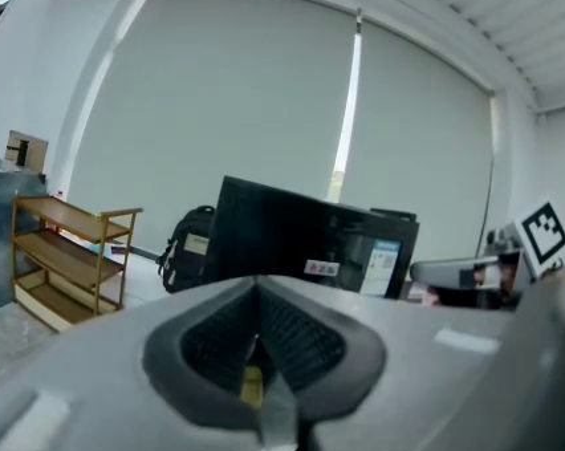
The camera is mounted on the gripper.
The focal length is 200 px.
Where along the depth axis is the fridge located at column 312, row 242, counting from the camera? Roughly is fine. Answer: about 13 inches
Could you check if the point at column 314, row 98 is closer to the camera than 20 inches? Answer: no
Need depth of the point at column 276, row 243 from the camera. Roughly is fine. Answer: about 12 inches
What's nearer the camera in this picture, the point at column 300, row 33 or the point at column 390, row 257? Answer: the point at column 390, row 257
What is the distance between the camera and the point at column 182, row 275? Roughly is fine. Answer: about 38 inches
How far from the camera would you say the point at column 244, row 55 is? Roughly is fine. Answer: about 41 inches
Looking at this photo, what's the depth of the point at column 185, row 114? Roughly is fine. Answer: about 41 inches
